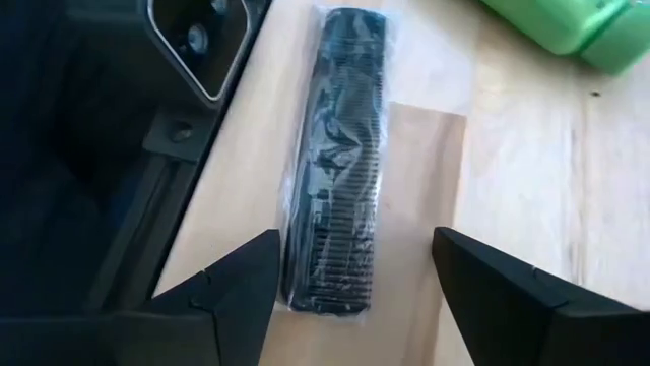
[request] What's the distance from my viewpoint to the point at (342, 229)?
[reply] Approximately 11.4 cm
[request] Tell me the distance between the wrapped comb @ (335, 162) and the point at (169, 294).
[reply] Approximately 7.5 cm
[request] What's the depth of the wrapped comb @ (335, 162) in this frame?
[reply] Approximately 12.4 cm
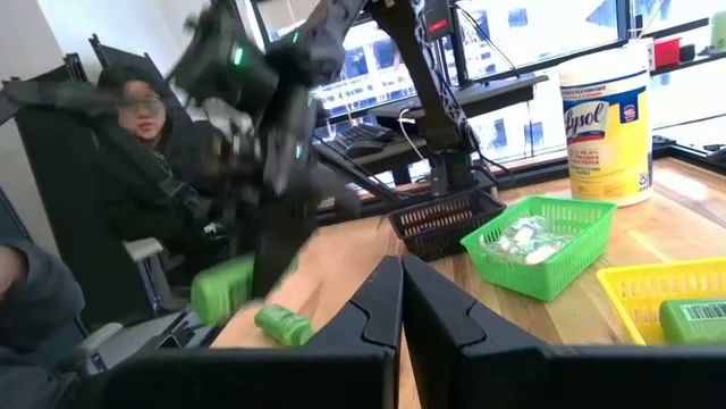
[request] What's the distance from my viewpoint to the point at (420, 33)?
[reply] Approximately 58.2 cm
[request] Tell me the distance between the point at (466, 203) and the point at (588, 173).
[reply] Approximately 18.5 cm
[request] What's the depth of the point at (377, 157) in this frame?
[reply] Approximately 111.4 cm
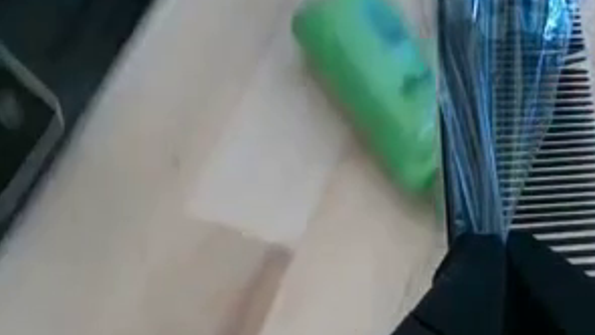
[request] What's the distance from my viewpoint to the point at (450, 122)?
[reply] Approximately 11.5 cm
[request] Tell me the distance between the wrapped comb @ (511, 83) and the green bottle @ (370, 79).
[reply] Approximately 12.2 cm
[request] What's the depth of the green bottle @ (370, 79) in this frame?
[reply] Approximately 23.3 cm
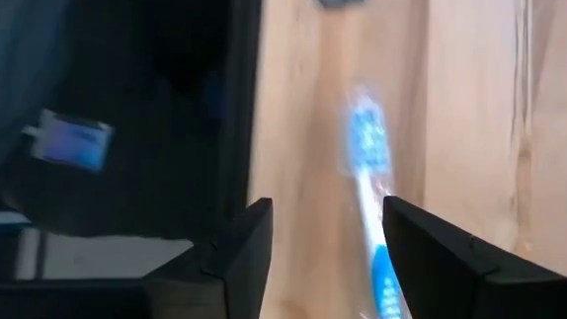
[request] What's the distance from my viewpoint to the point at (352, 46)?
[reply] Approximately 17.4 cm
[request] Tell me the distance between the point at (361, 140) and the point at (352, 46).
[reply] Approximately 5.4 cm
[request] What's the depth of the point at (376, 85) in this frame?
[reply] Approximately 16.6 cm
